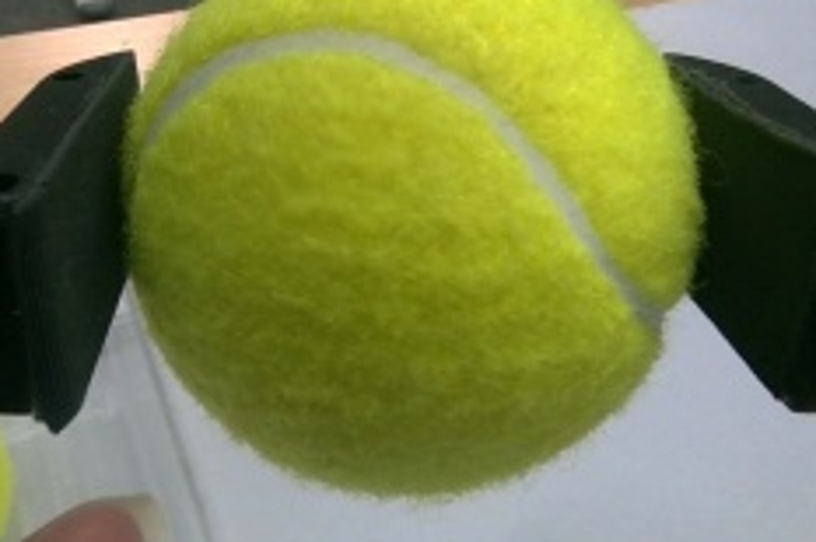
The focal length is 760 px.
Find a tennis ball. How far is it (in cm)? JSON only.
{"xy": [400, 197], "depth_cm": 7.6}
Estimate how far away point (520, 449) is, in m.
0.085
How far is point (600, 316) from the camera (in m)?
0.080
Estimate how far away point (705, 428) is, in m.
0.293
